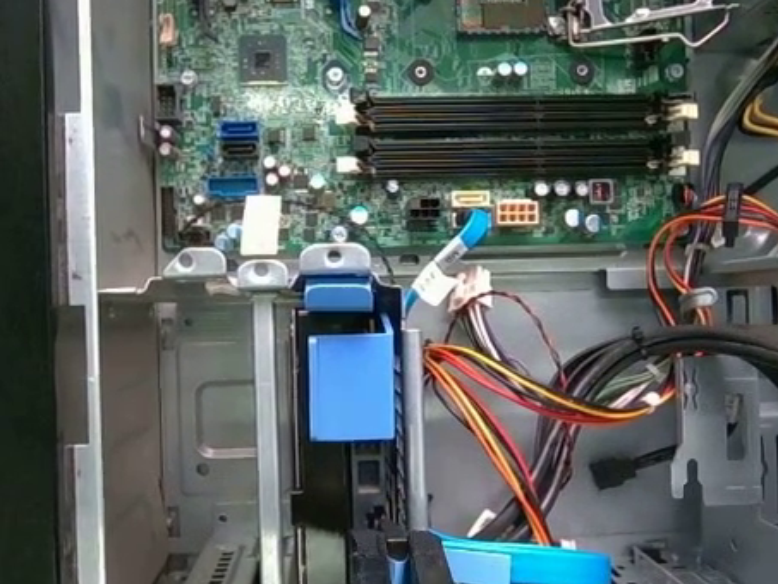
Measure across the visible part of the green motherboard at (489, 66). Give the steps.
Actual size ≈ 24.4 cm
Edges: (158, 66), (684, 66)
Size in pixels = 684 - 158 = 526 px
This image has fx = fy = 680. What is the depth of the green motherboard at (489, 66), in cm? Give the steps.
Distance = focal length × actual size / size in pixels = 680 × 24.4 / 526 = 31.5 cm
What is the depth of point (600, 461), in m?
0.328
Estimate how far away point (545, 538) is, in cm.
25.0
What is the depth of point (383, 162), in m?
0.304
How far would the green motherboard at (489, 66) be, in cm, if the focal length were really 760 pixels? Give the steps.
Distance = focal length × actual size / size in pixels = 760 × 24.4 / 526 = 35.3 cm
